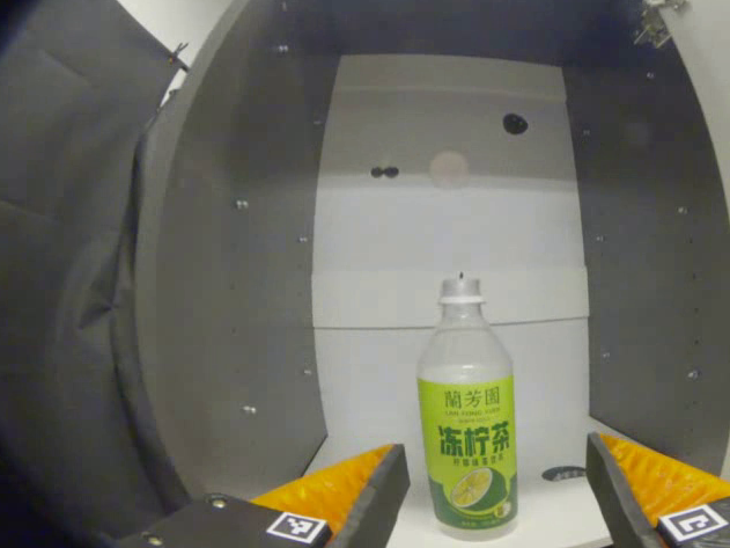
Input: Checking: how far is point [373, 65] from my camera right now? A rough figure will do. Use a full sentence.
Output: The estimated depth of point [373, 65] from the camera is 19 in.
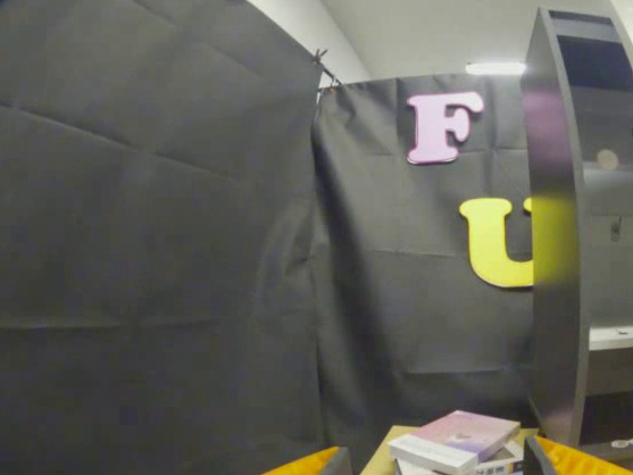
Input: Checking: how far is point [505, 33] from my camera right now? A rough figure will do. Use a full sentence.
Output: The estimated depth of point [505, 33] from the camera is 84 in.
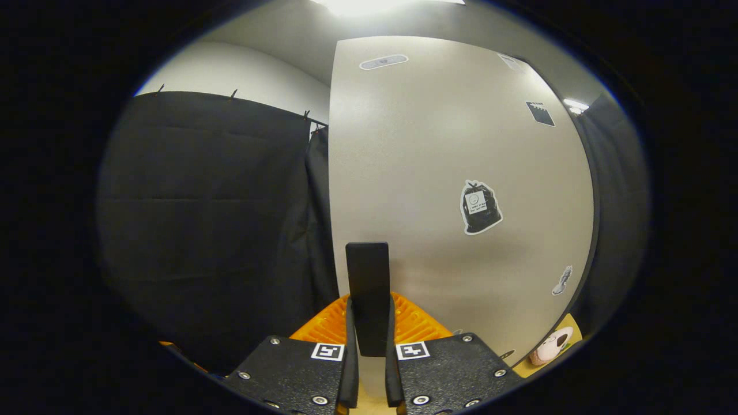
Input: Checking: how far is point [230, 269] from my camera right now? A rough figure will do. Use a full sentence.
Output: The estimated depth of point [230, 269] from the camera is 30 in.
